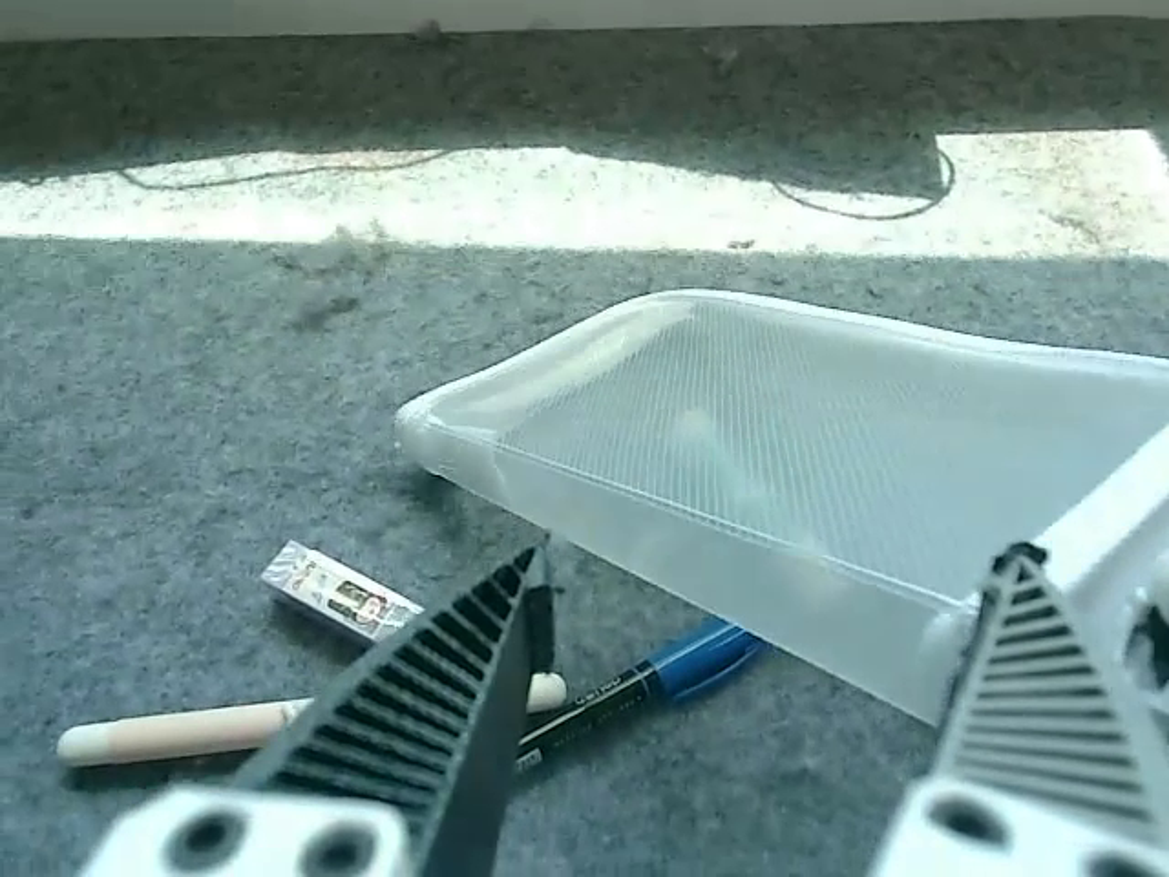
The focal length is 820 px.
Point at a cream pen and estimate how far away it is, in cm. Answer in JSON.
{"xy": [201, 731], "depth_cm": 24.3}
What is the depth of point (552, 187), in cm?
40.1
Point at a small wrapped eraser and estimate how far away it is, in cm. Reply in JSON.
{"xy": [338, 589], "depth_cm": 26.5}
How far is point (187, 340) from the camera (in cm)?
34.3
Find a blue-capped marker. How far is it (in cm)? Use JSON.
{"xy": [631, 687], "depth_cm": 25.4}
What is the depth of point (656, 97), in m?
0.444
